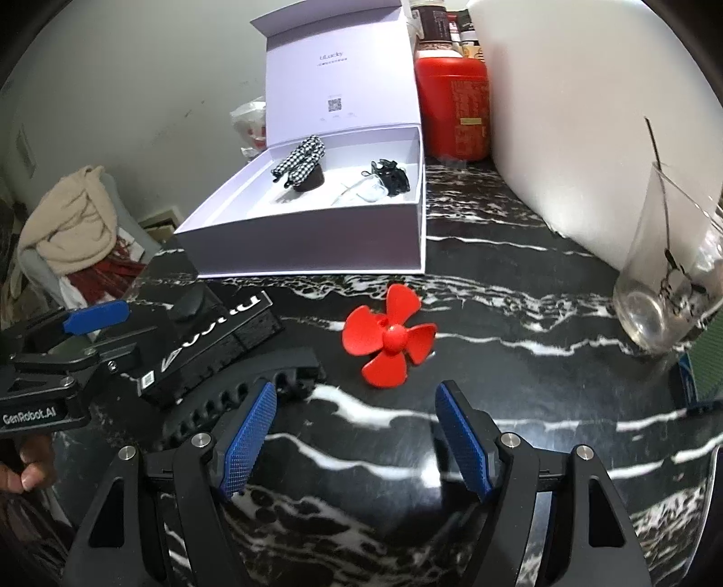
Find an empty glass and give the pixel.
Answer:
[669,289]

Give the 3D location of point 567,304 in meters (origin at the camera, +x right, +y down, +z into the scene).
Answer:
(0.150, -0.003, 0.156)

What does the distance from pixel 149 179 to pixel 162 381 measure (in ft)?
3.122

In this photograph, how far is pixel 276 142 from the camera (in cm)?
34.6

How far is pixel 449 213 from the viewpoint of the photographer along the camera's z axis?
24.8 centimetres

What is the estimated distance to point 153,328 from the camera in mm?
120

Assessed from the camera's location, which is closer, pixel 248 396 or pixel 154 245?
pixel 248 396

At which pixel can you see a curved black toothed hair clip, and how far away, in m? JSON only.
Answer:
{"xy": [256, 368], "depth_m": 0.152}

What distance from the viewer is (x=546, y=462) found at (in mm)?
64

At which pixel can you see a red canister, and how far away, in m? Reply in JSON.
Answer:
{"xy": [453, 104], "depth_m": 0.261}

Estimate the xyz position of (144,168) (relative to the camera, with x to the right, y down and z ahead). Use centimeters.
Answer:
(-73.2, -48.4, 66.2)

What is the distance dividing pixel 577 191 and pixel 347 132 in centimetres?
28.6

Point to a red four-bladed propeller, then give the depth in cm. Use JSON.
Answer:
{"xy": [391, 337], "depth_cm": 14.1}

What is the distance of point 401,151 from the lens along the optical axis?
1.070ft

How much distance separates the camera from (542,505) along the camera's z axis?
0.086 m

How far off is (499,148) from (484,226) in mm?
146

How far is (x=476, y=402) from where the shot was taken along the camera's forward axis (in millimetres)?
131

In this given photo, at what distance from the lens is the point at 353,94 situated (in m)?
0.294

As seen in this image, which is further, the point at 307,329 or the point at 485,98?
the point at 485,98

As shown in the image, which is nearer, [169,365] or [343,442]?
[343,442]

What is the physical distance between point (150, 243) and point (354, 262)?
3.016 ft
